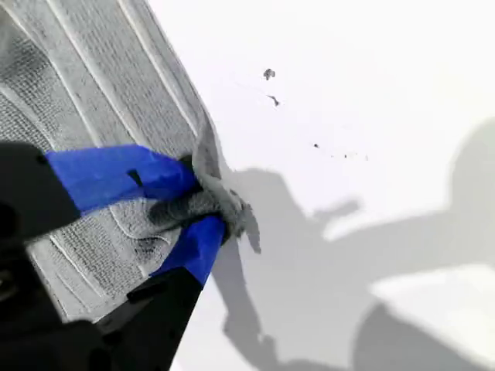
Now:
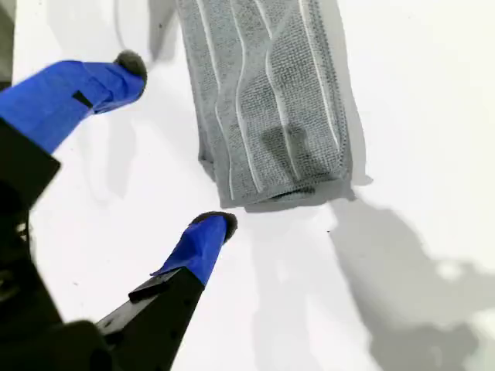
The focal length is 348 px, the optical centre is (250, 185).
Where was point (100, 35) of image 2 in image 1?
out of view
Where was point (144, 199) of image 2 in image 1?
out of view
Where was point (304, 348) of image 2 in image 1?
out of view
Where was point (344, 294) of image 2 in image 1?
out of view
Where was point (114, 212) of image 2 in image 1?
out of view
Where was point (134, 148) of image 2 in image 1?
out of view
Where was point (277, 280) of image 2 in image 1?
out of view
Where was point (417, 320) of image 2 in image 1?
out of view
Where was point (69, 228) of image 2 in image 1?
out of view
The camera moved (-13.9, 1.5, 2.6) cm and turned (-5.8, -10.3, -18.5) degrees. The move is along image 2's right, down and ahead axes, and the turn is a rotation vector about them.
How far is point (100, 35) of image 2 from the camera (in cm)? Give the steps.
In image 1: out of view, so can't triangulate
Depth by eye ~ 29.5 cm
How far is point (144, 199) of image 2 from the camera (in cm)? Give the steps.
In image 1: out of view, so can't triangulate
Depth by eye ~ 30.8 cm
